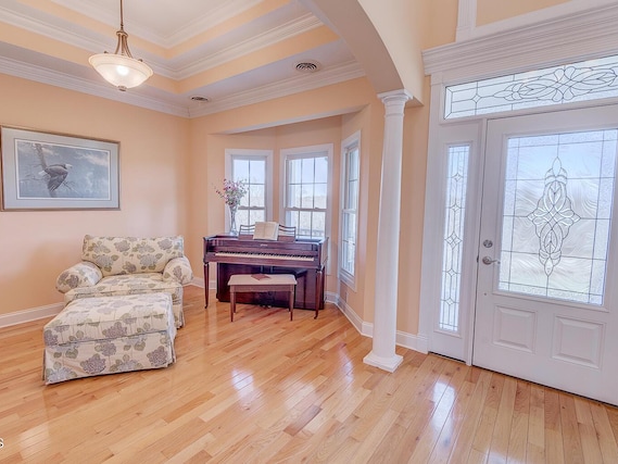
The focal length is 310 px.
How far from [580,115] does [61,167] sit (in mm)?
4813

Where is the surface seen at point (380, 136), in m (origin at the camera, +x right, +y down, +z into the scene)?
(0.68, -0.91, 3.00)

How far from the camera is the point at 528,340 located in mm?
2439

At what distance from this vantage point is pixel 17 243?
3.17 metres

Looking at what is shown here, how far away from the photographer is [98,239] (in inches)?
136

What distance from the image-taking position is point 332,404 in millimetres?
2096

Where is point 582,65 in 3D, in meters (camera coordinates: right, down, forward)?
(1.86, -1.13, 2.21)

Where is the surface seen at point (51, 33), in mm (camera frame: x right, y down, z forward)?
(-2479, -1911, 2853)

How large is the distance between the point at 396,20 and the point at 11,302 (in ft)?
14.8

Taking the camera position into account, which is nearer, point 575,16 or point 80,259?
point 575,16

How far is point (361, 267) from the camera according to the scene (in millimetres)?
3316

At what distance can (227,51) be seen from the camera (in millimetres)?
3381

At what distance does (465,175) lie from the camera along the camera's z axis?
8.69 feet

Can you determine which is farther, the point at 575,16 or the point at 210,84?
the point at 210,84

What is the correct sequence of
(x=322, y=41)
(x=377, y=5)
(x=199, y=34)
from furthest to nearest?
(x=199, y=34) → (x=322, y=41) → (x=377, y=5)

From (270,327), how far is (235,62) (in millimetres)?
2932

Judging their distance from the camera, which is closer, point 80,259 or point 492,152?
point 492,152

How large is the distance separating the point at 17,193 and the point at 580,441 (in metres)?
5.04

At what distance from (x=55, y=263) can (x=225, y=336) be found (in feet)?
7.38

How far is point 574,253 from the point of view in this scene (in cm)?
229

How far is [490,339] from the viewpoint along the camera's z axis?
2586 mm

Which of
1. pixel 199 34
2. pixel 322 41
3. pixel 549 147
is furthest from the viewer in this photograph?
pixel 199 34

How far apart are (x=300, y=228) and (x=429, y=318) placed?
2.23 metres
